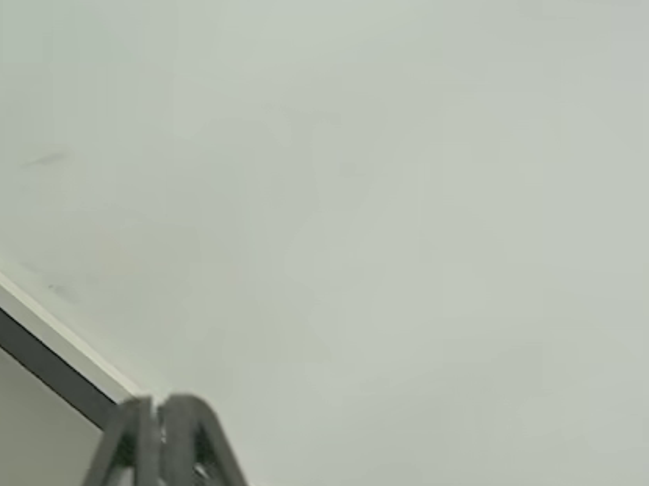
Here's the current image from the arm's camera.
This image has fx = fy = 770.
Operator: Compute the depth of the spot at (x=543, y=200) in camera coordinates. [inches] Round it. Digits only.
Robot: 26
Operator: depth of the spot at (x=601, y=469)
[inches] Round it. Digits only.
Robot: 30
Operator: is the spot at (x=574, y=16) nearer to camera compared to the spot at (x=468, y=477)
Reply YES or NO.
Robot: YES
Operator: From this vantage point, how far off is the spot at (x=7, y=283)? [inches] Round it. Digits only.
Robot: 27
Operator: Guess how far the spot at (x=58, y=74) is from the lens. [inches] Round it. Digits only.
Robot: 24
